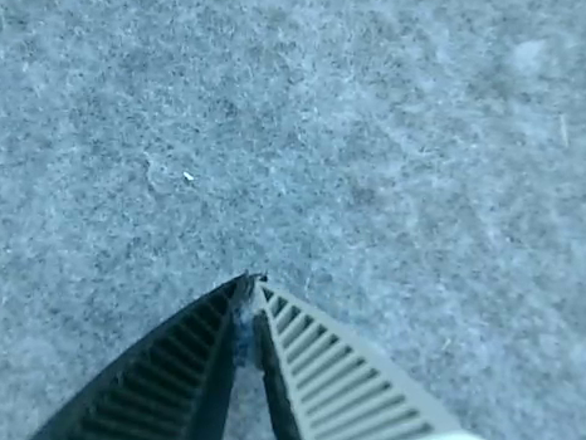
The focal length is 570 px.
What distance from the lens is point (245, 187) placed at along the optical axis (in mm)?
133

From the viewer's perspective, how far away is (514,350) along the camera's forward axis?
4.94 inches

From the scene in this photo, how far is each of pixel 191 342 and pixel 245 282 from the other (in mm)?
26

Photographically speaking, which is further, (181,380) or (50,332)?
(50,332)

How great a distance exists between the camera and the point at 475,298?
0.127 metres

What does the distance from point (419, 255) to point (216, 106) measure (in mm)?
59

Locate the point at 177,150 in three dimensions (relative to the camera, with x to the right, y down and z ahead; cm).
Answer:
(-2.8, -1.7, 13.6)

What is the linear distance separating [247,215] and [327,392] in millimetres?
52

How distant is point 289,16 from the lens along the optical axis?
133 millimetres

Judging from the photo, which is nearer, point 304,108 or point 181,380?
point 181,380

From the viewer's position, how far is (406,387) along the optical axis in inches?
3.57

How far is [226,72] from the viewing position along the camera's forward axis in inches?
5.30

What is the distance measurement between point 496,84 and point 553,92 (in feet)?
0.040

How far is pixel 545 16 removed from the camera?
0.125m

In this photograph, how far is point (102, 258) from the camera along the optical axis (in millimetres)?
138

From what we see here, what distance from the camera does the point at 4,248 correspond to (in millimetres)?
140

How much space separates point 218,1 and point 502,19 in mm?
65

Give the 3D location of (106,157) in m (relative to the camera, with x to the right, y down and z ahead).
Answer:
(-0.046, -0.015, 0.138)

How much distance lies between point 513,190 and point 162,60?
8.7 cm

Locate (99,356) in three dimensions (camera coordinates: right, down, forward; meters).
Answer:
(-0.047, 0.033, 0.137)
